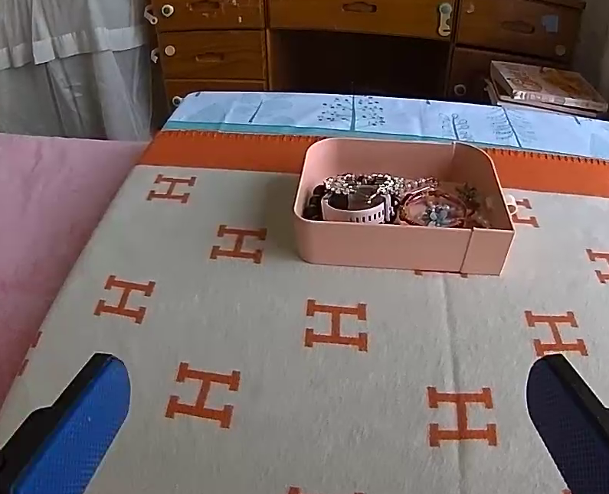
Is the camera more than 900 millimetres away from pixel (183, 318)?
No.
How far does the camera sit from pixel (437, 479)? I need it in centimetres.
Approx. 26 centimetres.
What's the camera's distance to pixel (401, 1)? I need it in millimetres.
Approx. 1051 millimetres.
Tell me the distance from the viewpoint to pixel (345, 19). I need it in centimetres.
Approx. 111 centimetres.
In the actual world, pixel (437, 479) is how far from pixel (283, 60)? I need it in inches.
Approx. 51 inches.
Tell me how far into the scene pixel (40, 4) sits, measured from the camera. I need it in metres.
Approx. 1.10 metres.
